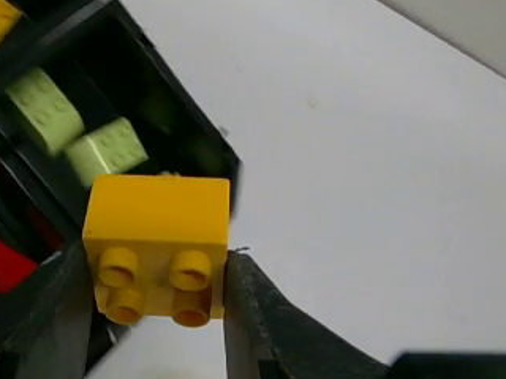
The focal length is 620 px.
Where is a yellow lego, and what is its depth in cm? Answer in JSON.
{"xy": [155, 229], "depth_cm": 13.5}
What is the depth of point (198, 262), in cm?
13.4
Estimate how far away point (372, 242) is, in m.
0.59
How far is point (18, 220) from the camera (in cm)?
39.2
